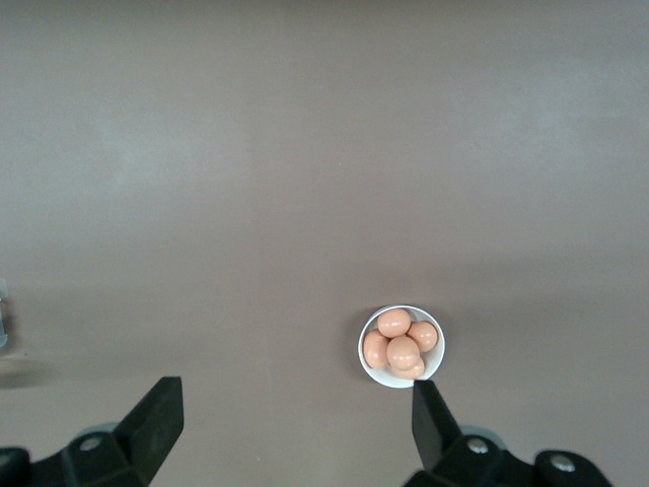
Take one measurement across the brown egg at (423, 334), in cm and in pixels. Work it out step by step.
True size: about 4.2 cm
Opposite edges: (414, 323), (434, 347)
Size in pixels = sqrt((434 - 414)^2 + (347 - 323)^2) = 31 px
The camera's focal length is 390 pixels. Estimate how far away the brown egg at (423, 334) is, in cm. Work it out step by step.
Distance from the camera = focal length * true size / size in pixels = 390 * 4.2 / 31 = 52.8 cm
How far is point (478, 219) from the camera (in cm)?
55.6
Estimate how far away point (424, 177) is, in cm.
54.8
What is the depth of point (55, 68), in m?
0.53
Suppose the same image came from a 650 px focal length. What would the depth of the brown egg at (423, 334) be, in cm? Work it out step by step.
Distance from the camera = focal length * true size / size in pixels = 650 * 4.2 / 31 = 88.1 cm
